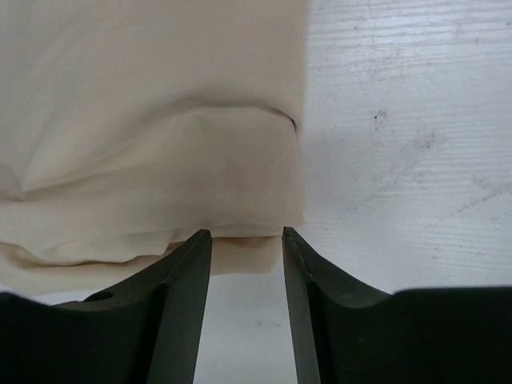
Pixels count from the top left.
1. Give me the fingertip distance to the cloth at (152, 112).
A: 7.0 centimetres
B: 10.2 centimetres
B
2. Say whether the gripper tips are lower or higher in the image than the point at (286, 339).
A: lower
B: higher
B
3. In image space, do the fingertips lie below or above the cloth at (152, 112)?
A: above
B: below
B
